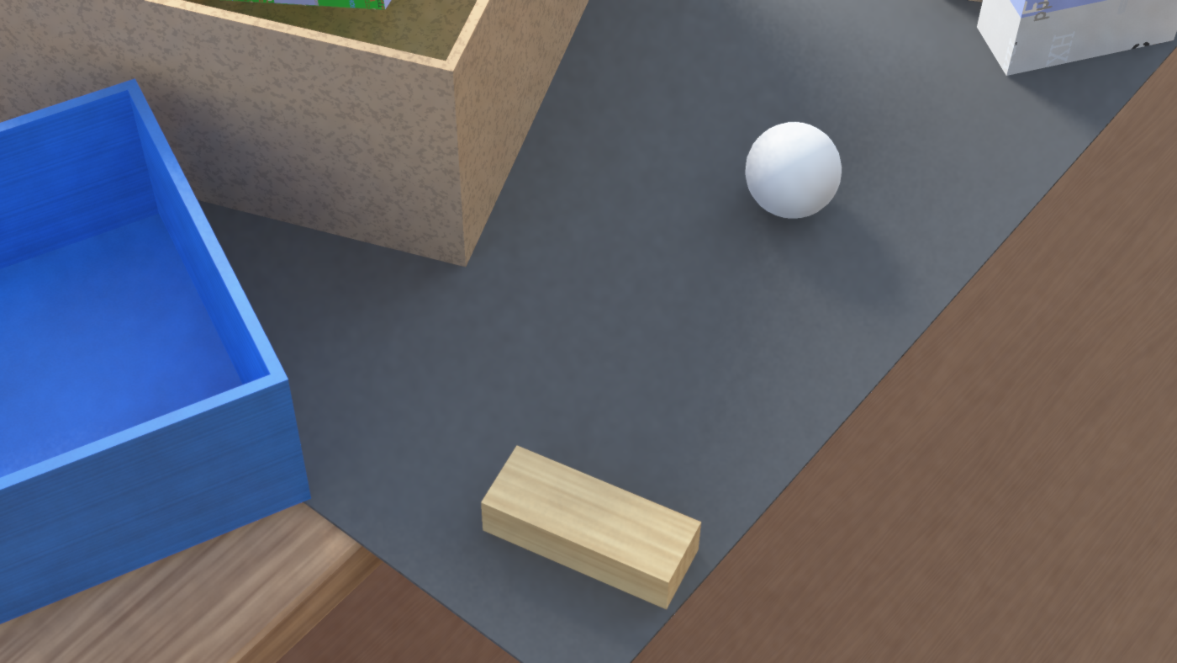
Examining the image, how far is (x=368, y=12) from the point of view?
94.4 centimetres

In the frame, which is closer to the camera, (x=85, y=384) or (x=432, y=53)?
(x=85, y=384)

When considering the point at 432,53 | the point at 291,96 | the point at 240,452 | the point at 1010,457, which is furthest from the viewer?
the point at 1010,457

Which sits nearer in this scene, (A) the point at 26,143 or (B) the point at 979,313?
(A) the point at 26,143

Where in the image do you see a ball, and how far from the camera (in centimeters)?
[793,170], 83.5 centimeters

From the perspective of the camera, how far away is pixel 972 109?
911mm

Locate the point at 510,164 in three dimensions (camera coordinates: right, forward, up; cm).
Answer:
(-3.6, 88.2, 7.7)

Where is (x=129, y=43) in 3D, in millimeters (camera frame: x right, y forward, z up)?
(-192, 801, 120)

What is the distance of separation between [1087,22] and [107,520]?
50.8 cm

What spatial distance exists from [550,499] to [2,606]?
0.212m

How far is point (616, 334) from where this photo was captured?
0.826 meters

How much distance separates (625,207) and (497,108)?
0.257 feet

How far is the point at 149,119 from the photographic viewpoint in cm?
79.0

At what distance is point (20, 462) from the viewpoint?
0.779m

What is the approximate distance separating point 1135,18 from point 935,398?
0.700 m

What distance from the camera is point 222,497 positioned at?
74.4 centimetres

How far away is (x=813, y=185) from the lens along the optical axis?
0.838 m

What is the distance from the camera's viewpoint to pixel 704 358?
2.686 ft
